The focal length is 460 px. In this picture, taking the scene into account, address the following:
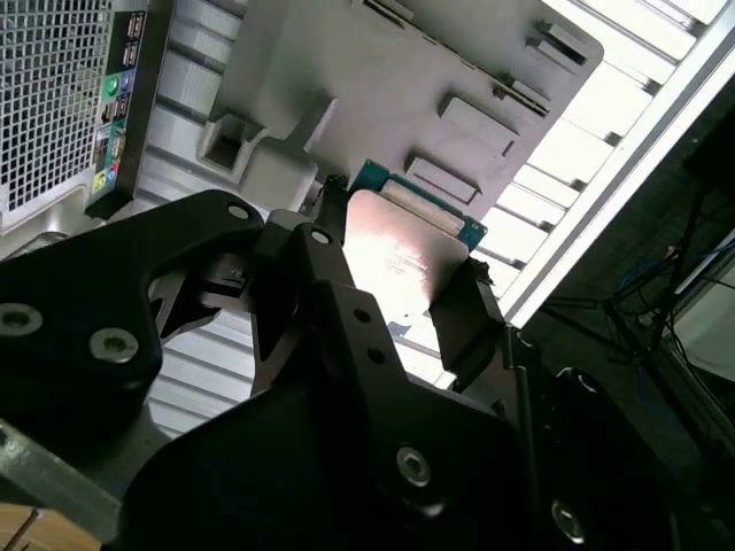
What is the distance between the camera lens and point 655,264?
1.201 m

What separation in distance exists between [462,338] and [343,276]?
53 millimetres

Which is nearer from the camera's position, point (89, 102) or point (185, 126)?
point (89, 102)

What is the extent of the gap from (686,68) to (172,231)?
0.356 m

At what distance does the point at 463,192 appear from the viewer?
33.8cm

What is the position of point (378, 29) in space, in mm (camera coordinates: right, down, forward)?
(8, -158, 294)

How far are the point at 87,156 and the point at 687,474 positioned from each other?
90.15 inches

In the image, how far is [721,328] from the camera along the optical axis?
4.092 feet

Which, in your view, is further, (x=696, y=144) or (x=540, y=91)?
(x=696, y=144)

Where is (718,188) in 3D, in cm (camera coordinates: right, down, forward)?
(91.8, -22.0, 117.2)

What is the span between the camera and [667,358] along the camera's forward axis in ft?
3.468

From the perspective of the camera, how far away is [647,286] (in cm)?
126.3

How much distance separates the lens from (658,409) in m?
1.617

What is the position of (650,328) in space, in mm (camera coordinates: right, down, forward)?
(852, 167, 1350)

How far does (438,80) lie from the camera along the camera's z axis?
0.309 m

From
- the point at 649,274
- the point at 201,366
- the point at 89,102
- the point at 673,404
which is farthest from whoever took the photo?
the point at 649,274

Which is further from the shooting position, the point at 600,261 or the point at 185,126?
the point at 600,261

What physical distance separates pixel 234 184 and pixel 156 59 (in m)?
0.101

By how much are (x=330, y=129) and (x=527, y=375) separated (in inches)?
10.61

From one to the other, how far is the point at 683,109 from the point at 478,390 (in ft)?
1.045

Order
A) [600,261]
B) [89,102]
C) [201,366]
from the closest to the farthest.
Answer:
[89,102] < [201,366] < [600,261]

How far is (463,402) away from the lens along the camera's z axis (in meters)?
0.088

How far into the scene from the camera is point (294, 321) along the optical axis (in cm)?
9.5
